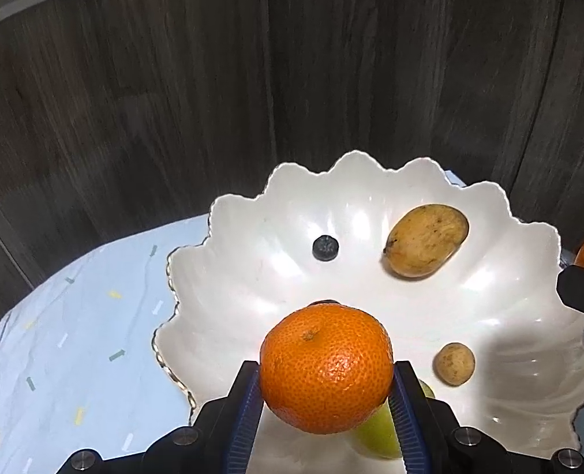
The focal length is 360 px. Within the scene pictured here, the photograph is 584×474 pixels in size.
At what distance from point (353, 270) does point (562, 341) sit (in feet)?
0.567

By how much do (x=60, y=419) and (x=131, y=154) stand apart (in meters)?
0.308

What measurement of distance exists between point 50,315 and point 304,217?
255 mm

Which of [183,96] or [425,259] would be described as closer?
[425,259]

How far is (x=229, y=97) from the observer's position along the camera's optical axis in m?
0.486

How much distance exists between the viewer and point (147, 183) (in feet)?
1.430

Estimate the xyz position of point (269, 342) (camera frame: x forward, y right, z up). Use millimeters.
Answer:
(113, -8, -35)

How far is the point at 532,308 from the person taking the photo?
21.8cm

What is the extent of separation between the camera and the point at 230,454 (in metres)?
0.071

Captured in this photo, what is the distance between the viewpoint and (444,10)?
0.305 m

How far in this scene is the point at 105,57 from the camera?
0.313 meters

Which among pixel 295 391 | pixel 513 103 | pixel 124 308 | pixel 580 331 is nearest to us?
pixel 295 391

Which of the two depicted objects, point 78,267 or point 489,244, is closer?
point 489,244

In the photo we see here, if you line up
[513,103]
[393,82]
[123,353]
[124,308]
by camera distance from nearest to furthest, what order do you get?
[123,353] < [124,308] < [513,103] < [393,82]

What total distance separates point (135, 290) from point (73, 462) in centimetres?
24.6

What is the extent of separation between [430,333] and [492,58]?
29.7 cm

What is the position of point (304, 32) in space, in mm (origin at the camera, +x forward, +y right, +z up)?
(440, 11, 289)

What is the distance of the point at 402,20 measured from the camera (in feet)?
1.130

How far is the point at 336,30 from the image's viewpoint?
40.9 centimetres

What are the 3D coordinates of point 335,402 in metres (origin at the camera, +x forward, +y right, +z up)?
(0.094, 0.012, -0.048)

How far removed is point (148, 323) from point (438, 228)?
0.796 feet

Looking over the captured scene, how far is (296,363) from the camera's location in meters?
0.100

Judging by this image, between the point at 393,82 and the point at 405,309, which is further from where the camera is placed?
the point at 393,82
